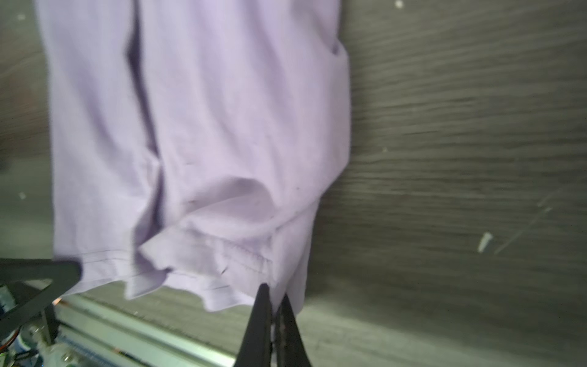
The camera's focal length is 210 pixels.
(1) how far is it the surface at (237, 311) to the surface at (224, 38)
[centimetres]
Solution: 15.7 cm
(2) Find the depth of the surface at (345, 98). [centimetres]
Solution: 9.3 cm
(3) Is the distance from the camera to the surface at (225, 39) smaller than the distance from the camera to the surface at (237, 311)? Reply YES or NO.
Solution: YES
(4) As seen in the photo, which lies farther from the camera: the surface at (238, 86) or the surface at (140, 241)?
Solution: The surface at (140, 241)
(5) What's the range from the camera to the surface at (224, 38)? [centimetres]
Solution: 10.1 cm
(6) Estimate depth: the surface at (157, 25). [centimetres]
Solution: 11.5 cm
